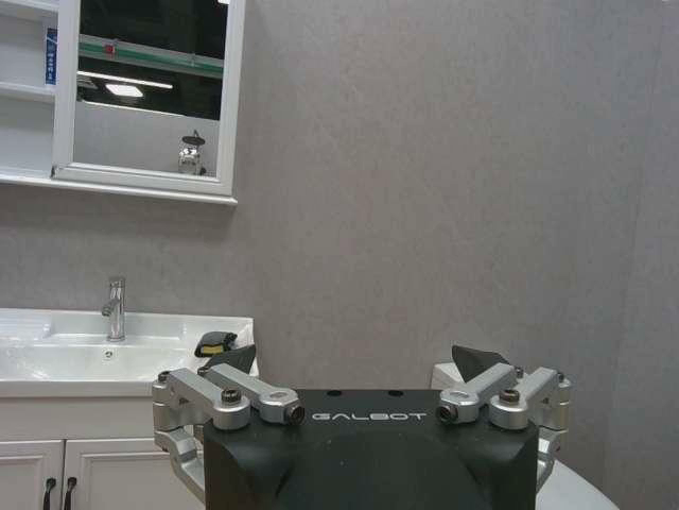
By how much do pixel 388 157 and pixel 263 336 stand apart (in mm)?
735

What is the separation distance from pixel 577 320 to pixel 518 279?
333 mm

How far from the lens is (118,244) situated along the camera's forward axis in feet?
4.124

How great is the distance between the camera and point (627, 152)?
1.590 metres

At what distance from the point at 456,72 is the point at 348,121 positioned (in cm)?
42.0

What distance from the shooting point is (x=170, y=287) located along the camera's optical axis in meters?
1.306

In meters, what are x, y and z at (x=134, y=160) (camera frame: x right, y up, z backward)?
(-0.565, 0.276, -1.174)

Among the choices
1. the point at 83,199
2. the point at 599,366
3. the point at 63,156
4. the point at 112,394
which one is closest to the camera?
the point at 112,394

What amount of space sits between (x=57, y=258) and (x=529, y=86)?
5.460ft

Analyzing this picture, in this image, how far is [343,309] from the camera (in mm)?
1437

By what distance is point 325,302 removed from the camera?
1.421 meters

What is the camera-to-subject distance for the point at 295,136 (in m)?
1.332

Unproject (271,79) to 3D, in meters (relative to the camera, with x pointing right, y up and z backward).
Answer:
(-0.193, 0.562, -1.298)

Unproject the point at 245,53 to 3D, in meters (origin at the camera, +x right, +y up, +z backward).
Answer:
(-0.268, 0.630, -1.272)

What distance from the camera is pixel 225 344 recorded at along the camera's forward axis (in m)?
1.110

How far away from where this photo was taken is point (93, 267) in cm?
125.0

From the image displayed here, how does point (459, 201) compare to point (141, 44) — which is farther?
point (459, 201)

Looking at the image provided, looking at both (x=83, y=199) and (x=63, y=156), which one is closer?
(x=63, y=156)

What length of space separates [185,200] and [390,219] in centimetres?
67.0

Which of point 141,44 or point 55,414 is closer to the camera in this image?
point 55,414

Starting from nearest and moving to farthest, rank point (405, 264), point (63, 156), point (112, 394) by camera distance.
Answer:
point (112, 394), point (63, 156), point (405, 264)

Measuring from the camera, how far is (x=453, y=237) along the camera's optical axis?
148.4 centimetres

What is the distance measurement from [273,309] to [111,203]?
0.593 m
